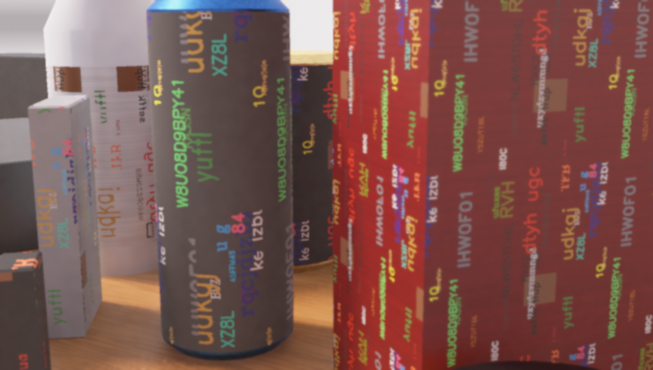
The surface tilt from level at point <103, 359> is 0 deg.
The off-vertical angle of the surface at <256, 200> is 0 deg.
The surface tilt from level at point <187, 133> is 90 deg.
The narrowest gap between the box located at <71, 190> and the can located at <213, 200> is 0.032 m.
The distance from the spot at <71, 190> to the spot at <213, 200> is 0.064 m.
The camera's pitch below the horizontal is 12 deg.
